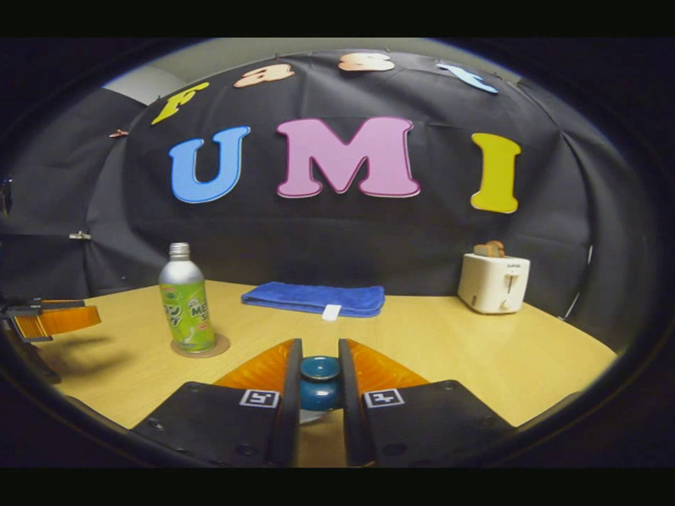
the toaster at (493, 281) depth: 14.9 inches.
the teacup lid at (320, 383) depth: 3.6 inches.
the blue towel at (313, 297) depth (from camera): 20.1 inches.
